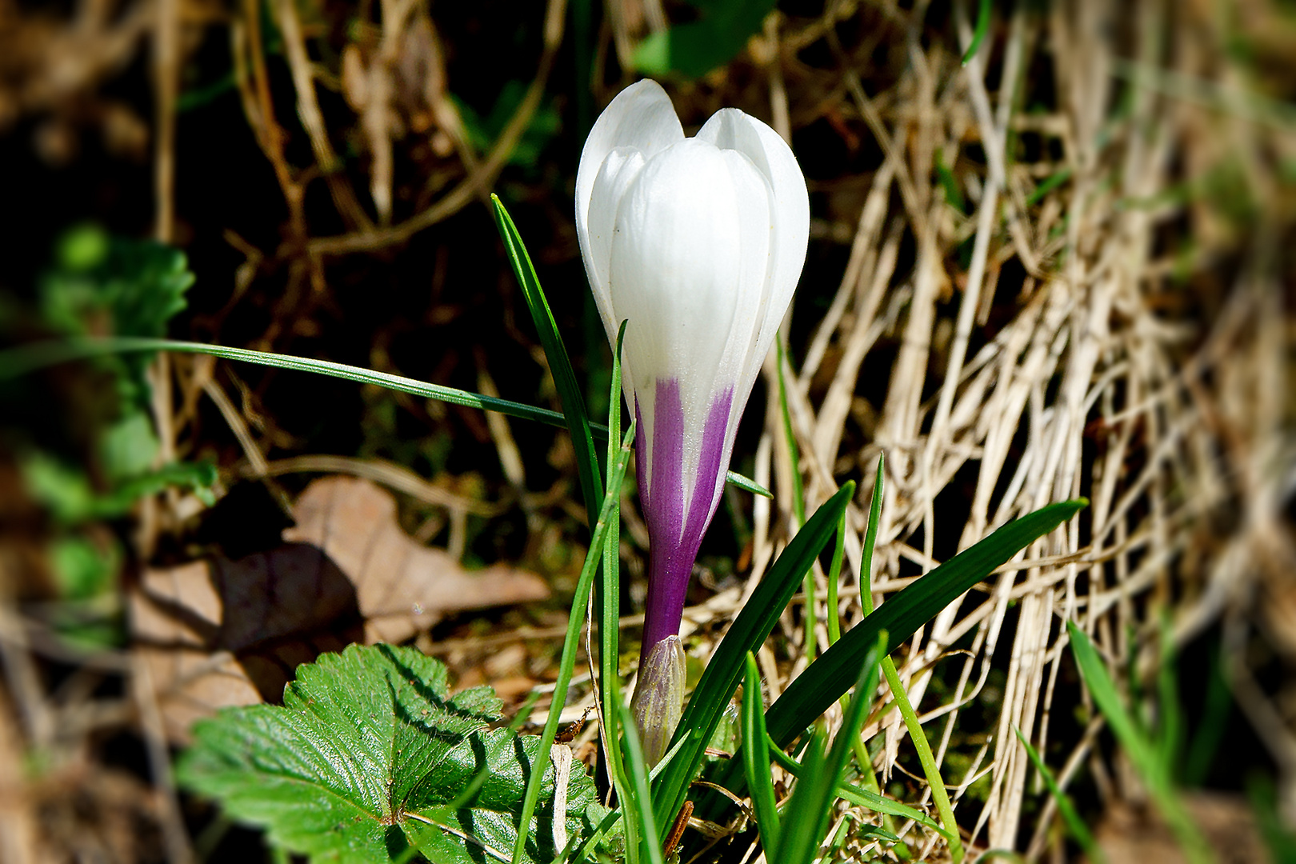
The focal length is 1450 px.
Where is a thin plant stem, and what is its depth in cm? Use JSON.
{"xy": [798, 506], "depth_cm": 23.6}
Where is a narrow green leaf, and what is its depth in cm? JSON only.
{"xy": [614, 582], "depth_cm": 18.7}
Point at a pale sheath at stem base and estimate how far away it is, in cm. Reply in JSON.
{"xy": [658, 697], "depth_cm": 19.7}
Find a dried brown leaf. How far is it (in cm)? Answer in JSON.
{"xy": [302, 602], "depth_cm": 23.1}
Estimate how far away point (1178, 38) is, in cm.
14.4
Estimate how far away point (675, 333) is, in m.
0.188
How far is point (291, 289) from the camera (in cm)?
25.9
